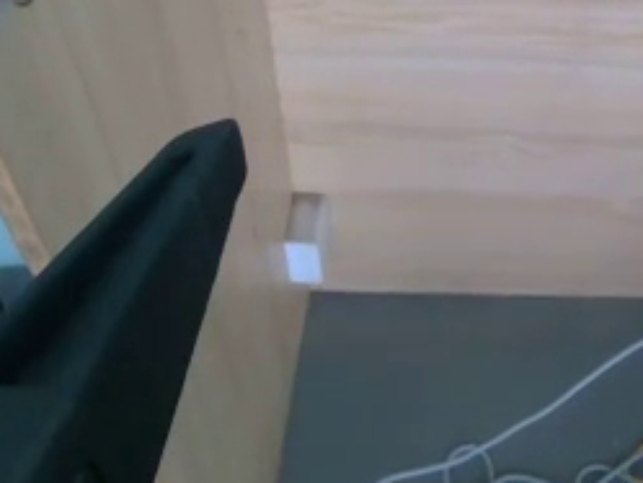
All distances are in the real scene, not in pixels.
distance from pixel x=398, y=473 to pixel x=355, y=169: 36.6cm
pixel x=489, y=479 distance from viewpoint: 106.1cm
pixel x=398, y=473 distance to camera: 107.5cm
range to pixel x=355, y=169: 104.6cm
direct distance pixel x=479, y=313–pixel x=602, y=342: 17.1cm
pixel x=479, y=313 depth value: 118.7cm
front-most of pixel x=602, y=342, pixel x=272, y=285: pixel x=272, y=285
